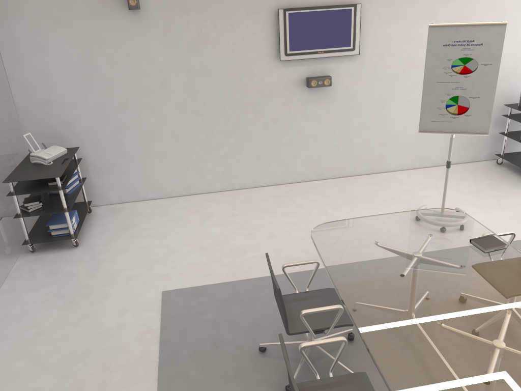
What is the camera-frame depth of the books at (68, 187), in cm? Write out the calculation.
Opposite edges: (49, 193), (80, 178)
Real size across the line of sight ≈ 40.3 cm
Size in pixels = √((80 - 49)² + (193 - 178)²) = 34 px
Focal length ≈ 450 px
Distance = focal length · real size / size in pixels = 450 · 40.3 / 34 = 533.4 cm
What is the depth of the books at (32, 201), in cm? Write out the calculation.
Opposite edges: (23, 202), (41, 198)
Real size across the line of sight ≈ 20.0 cm
Size in pixels = √((41 - 23)² + (202 - 198)²) = 18 px
Distance = focal length · real size / size in pixels = 450 · 20.0 / 18 = 500.0 cm
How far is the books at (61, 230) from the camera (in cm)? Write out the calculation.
Opposite edges: (51, 235), (78, 221)
Real size across the line of sight ≈ 34.1 cm
Size in pixels = √((78 - 51)² + (235 - 221)²) = 30 px
Distance = focal length · real size / size in pixels = 450 · 34.1 / 30 = 511.5 cm
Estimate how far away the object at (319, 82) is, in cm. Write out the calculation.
Opposite edges: (306, 82), (331, 80)
Real size across the line of sight ≈ 31.5 cm
Size in pixels = √((331 - 306)² + (82 - 80)²) = 25 px
Distance = focal length · real size / size in pixels = 450 · 31.5 / 25 = 567.0 cm
